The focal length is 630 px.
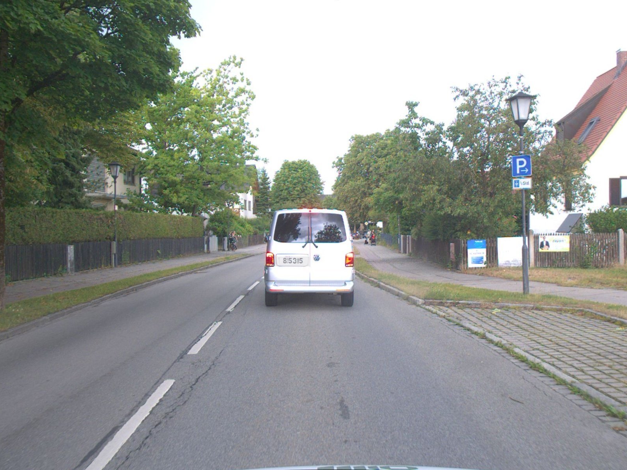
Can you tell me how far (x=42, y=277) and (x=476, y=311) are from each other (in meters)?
14.6

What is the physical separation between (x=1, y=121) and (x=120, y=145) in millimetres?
15858

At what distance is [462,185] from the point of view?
72.2 ft

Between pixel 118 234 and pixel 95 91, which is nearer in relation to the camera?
pixel 95 91

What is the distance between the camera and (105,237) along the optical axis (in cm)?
2569

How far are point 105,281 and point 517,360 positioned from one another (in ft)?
54.3

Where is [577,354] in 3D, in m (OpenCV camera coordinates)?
(3.27, 1.41, 7.76)

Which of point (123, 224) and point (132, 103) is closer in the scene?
point (132, 103)

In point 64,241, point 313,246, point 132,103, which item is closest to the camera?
point 313,246

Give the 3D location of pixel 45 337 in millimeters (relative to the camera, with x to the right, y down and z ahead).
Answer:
(-4315, 1580, 10356)

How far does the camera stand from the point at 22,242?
19519mm

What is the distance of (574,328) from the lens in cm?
981

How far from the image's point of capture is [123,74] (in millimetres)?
13224

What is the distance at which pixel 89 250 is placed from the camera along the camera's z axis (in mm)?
24521

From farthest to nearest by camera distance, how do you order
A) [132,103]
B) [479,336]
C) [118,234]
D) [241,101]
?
[241,101], [118,234], [132,103], [479,336]

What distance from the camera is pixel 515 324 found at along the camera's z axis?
10.4 metres

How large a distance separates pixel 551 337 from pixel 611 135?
21.1 m

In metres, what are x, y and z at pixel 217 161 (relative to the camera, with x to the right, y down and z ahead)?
(-5.88, -4.29, 38.92)

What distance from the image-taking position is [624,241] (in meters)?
20.5

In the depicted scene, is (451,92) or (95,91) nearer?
(95,91)

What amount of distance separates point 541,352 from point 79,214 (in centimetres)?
1952

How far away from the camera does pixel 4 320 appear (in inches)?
457

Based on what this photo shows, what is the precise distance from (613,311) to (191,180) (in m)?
34.2
